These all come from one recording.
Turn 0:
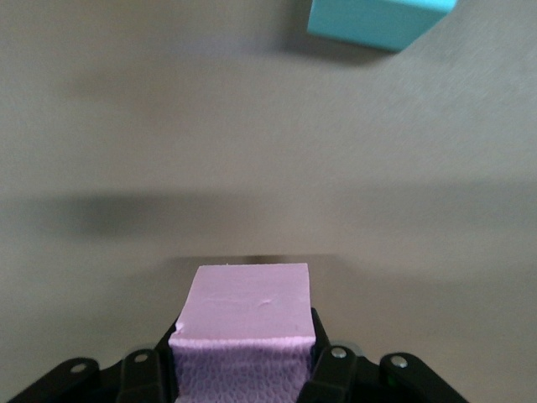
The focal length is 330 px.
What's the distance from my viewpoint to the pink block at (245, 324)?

Estimated at 12.5 cm.

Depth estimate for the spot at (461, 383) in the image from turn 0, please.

22.9 cm from the camera.

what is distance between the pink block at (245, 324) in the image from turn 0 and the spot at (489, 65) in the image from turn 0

The distance is about 20.3 cm.

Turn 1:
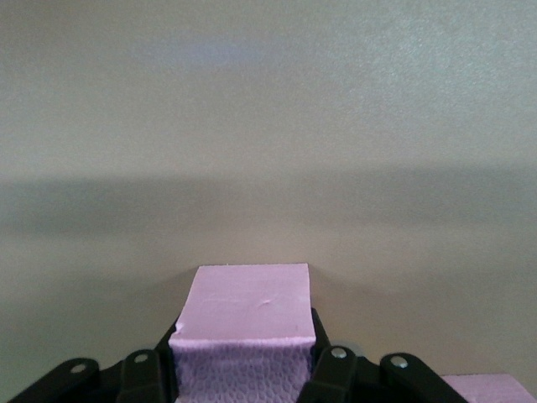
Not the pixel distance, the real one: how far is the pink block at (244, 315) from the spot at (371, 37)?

Just about 13.8 cm.

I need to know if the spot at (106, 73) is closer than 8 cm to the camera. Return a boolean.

false

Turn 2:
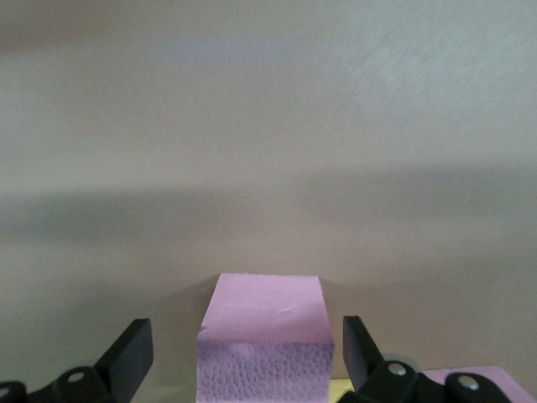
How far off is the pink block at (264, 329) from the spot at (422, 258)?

10.8 cm or so.

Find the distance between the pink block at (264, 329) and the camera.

The pink block at (264, 329) sits about 14.6 cm away.

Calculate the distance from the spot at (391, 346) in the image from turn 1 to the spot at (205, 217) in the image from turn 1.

Close to 13.1 cm.

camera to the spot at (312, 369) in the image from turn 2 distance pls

Around 13.8 cm.

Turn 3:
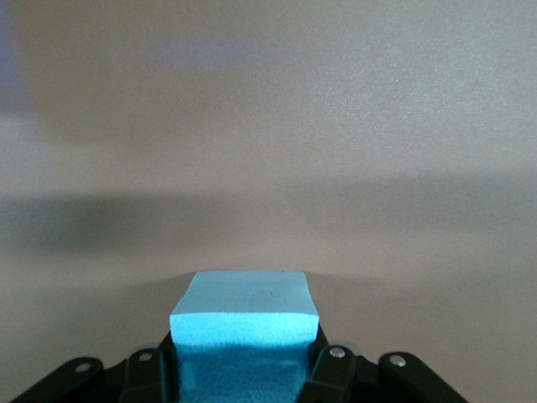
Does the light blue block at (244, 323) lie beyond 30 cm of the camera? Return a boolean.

false

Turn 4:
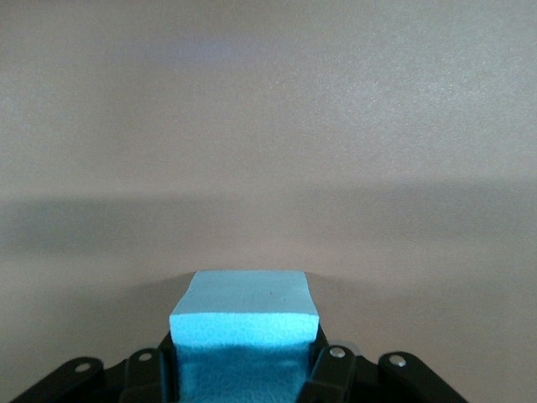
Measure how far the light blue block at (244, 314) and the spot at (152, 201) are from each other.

8.7 cm or so.

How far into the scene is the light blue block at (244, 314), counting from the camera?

Roughly 12.1 cm from the viewpoint.

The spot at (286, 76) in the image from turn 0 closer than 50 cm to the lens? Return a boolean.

true

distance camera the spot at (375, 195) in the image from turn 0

21.0 cm, roughly.

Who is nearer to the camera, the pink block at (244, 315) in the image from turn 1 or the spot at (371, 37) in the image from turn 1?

Should be the pink block at (244, 315) in the image from turn 1.

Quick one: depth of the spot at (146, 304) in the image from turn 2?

I'd estimate 20.2 cm.

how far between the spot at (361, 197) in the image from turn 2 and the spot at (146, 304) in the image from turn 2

They're about 14.6 cm apart.

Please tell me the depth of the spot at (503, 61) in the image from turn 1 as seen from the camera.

Depth: 15.5 cm.

